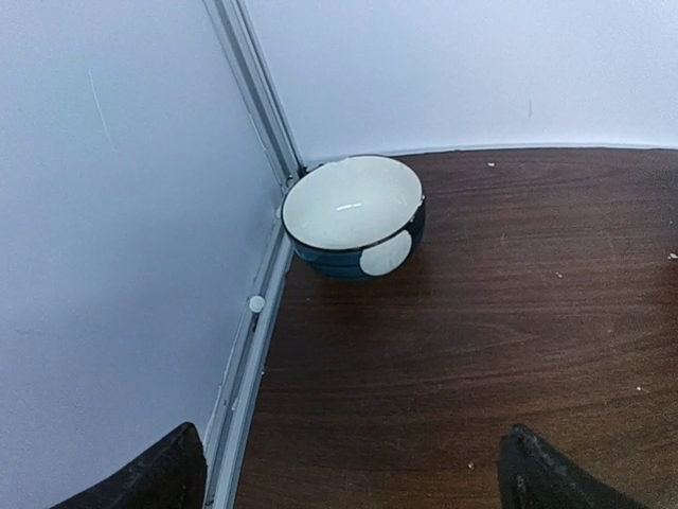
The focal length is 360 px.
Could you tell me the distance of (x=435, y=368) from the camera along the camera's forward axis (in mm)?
235

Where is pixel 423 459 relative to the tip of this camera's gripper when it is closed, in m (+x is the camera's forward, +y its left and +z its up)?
(0.103, -0.045, -0.067)

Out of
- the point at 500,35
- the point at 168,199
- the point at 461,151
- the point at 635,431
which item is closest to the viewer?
the point at 635,431

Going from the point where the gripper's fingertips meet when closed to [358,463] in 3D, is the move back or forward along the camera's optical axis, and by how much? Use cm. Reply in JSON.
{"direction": "forward", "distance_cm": 11.0}

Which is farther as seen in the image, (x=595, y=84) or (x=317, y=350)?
(x=595, y=84)

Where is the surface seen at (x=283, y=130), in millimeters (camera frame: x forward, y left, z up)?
(420, 81, 168)

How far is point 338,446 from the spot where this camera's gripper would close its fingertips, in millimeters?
138

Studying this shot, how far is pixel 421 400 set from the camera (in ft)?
0.73

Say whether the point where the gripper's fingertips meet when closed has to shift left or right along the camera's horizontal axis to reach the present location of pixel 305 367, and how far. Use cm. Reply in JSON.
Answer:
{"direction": "left", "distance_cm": 3.3}

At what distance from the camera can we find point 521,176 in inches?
13.39

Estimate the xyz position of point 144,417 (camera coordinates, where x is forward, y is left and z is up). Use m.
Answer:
(0.211, 0.146, -0.108)

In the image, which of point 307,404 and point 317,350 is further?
point 317,350

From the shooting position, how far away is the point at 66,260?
0.535 ft

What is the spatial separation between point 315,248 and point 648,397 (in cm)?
26.2

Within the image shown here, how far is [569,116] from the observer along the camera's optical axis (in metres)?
0.35

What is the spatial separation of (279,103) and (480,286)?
0.32m

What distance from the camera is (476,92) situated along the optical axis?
0.35 m

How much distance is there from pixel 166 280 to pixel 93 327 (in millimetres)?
78

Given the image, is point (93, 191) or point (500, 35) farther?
point (500, 35)

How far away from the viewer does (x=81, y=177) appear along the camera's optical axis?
0.17 m

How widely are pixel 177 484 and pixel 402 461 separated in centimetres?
15.8

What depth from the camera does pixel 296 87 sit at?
0.39 meters

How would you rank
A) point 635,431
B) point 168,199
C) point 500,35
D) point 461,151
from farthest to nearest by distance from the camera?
point 461,151 → point 500,35 → point 168,199 → point 635,431

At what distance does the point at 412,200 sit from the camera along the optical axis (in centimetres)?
26.4

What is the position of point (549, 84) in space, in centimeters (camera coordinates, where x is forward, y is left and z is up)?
(32.6, -22.8, 20.5)

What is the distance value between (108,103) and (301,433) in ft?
0.86

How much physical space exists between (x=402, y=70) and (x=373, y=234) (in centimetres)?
19.8
